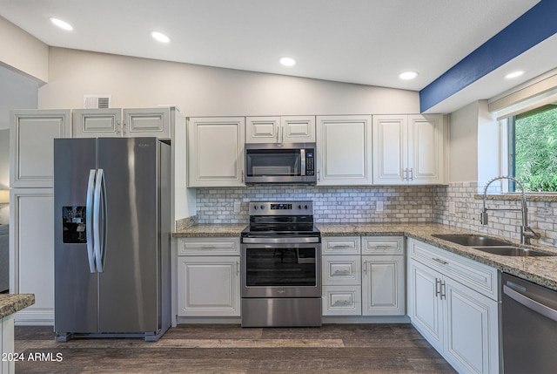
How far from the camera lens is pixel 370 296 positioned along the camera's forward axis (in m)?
2.62

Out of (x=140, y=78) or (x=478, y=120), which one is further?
(x=140, y=78)

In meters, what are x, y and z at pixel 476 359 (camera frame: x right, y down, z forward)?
(1.19, 1.03, 1.65)

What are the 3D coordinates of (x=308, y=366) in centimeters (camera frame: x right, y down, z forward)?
(22, 133, 203)

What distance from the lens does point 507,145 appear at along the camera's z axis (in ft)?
8.11

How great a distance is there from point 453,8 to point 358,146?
1.48 meters

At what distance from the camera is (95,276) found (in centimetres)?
235

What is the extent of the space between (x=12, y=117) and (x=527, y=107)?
14.9 feet

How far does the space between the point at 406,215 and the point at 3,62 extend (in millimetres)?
4338

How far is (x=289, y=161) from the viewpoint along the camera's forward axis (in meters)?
2.86

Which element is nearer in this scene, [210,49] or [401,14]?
[401,14]

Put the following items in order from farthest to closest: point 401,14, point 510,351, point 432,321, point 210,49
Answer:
point 210,49
point 432,321
point 401,14
point 510,351

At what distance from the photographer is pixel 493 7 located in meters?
1.58

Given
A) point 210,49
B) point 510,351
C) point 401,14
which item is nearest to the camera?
point 510,351

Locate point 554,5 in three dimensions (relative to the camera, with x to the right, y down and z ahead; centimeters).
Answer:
(144, -94, 143)

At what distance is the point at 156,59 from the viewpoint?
9.86ft

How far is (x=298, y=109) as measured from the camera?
3002mm

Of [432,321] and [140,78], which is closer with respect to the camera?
[432,321]

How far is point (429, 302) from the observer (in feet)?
7.20

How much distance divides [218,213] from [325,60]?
200 centimetres

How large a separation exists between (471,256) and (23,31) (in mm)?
4271

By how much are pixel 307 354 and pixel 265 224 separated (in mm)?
1347

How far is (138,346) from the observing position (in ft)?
7.61
